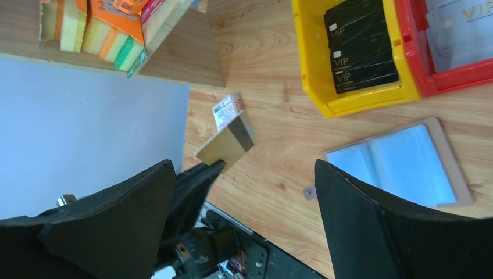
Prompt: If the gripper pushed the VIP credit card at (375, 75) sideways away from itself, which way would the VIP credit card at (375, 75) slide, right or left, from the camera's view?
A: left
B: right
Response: B

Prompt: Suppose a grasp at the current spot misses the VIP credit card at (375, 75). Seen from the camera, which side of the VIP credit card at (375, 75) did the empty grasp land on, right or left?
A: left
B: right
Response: A

